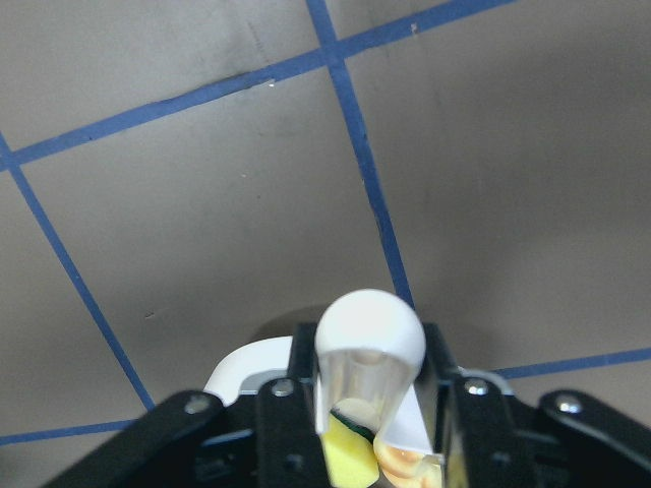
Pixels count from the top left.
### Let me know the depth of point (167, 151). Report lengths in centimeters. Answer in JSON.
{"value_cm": 29.6}

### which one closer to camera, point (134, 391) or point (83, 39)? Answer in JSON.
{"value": "point (83, 39)"}

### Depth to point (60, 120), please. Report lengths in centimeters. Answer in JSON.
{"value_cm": 29.7}

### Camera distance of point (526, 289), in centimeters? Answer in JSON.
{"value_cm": 30.2}

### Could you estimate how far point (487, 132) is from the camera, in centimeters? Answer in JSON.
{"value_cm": 26.6}

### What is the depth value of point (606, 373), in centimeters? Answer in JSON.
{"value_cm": 31.8}

